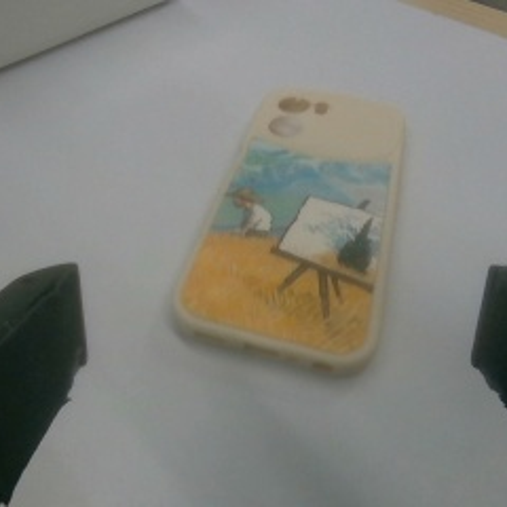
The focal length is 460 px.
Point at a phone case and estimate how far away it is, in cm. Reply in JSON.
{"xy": [282, 296], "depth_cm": 17.6}
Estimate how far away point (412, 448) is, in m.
0.154
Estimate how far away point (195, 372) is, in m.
0.171
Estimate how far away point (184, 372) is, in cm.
17.1
